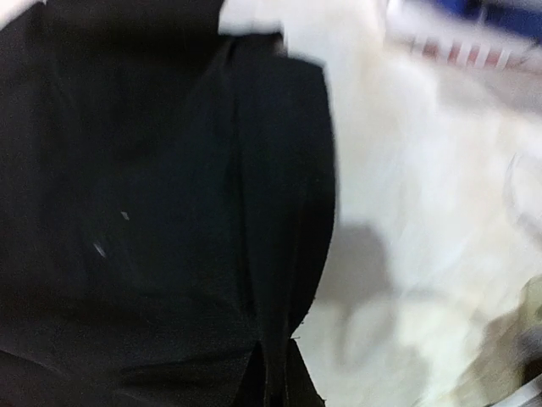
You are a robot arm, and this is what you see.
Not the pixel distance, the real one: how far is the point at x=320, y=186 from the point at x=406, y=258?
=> approximately 62 mm
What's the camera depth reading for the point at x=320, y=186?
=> approximately 149 mm
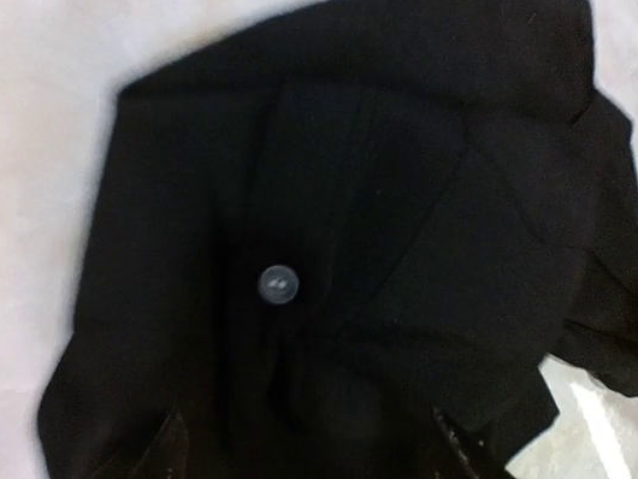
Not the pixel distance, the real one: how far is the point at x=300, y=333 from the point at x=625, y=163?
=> approximately 228 mm
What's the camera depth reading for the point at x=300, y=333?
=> approximately 151 mm
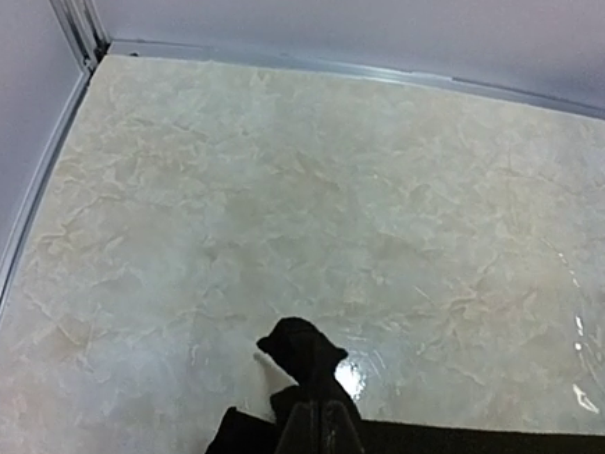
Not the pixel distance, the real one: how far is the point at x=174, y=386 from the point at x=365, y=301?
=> approximately 158 mm
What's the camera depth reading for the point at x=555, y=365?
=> approximately 339 mm
